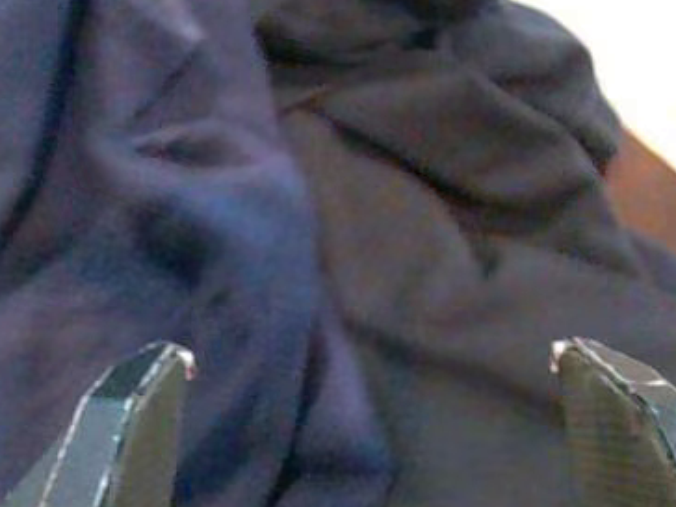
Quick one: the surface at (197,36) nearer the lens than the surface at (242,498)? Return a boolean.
False
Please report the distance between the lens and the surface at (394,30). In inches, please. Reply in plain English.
The surface at (394,30) is at a depth of 9.9 inches.
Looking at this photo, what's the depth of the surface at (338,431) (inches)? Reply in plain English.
From the viewpoint of this photo, the surface at (338,431) is 7.4 inches away.
